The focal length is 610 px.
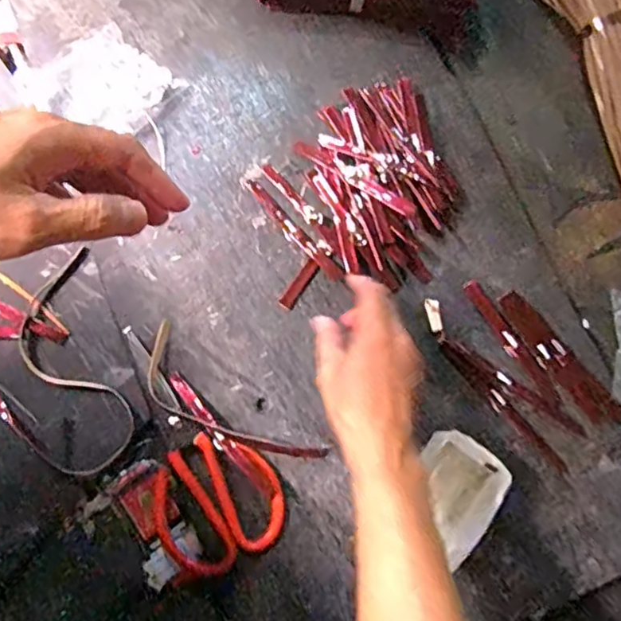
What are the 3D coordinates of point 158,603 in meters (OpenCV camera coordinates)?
(-0.137, 0.258, 0.568)

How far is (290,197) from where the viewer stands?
61.9 cm

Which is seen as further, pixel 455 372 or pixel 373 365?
pixel 455 372

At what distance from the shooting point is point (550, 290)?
0.64 metres

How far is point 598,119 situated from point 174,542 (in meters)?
0.61

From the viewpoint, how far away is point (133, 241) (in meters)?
0.59

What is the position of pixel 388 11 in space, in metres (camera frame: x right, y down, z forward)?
(0.085, -0.328, 0.649)

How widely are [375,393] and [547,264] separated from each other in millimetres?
276

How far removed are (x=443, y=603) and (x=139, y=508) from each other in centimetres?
30.0

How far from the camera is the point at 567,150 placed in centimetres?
67.0

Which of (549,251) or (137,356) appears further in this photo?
(549,251)

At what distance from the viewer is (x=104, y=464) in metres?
0.58

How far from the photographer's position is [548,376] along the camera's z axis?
2.003 feet

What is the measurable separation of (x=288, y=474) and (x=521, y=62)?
0.50 metres

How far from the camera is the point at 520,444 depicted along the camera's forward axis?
1.991 ft

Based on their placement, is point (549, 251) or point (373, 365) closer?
point (373, 365)

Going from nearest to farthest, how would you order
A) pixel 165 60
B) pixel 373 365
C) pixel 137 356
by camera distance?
pixel 373 365
pixel 137 356
pixel 165 60

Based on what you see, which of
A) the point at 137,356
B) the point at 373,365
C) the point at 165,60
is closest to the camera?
the point at 373,365

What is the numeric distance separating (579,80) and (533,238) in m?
0.19

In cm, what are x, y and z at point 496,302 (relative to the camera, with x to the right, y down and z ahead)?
(18.1, -1.0, 62.3)

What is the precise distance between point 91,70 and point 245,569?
0.51 meters

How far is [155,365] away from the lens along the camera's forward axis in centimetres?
57.2

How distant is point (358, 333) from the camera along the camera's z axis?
0.51 meters
